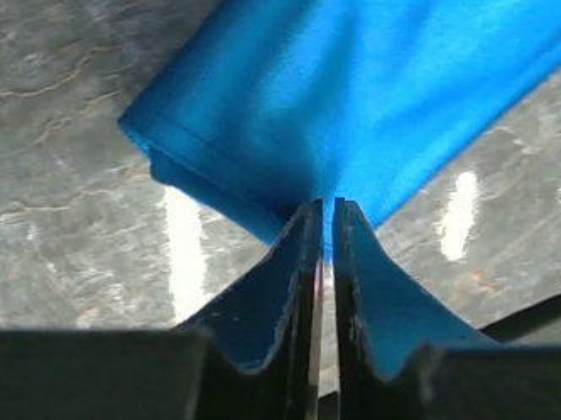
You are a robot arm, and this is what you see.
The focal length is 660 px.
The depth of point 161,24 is 14.2 cm.
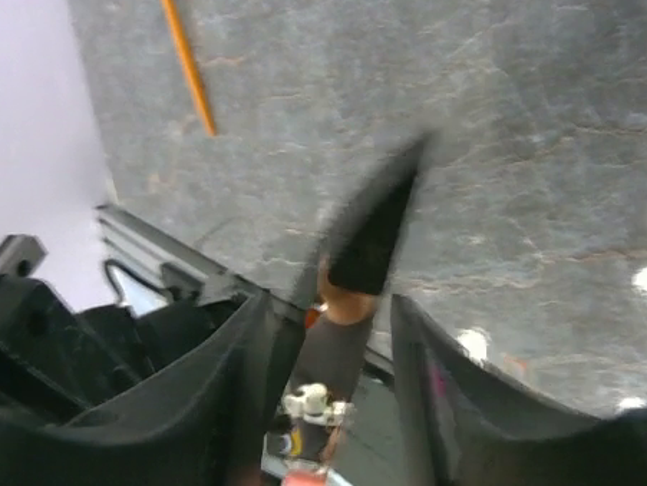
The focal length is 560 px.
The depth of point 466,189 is 26.5 cm.
